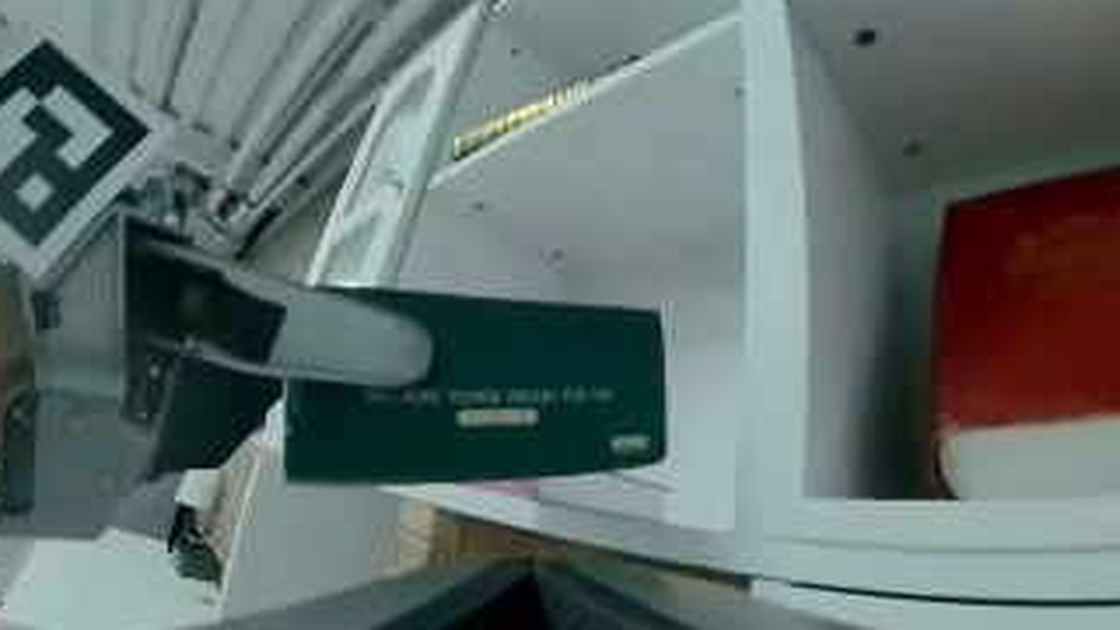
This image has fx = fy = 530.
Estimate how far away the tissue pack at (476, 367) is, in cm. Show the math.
True size ≈ 6.8 cm
Endpoints: (476, 299), (476, 481)
Apparent size = 481 - 299 = 182 px
Distance from the camera = focal length · true size / apparent size = 530 · 6.8 / 182 = 19.8 cm
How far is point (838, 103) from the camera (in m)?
0.33
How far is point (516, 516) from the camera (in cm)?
29.1
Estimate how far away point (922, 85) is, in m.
0.31
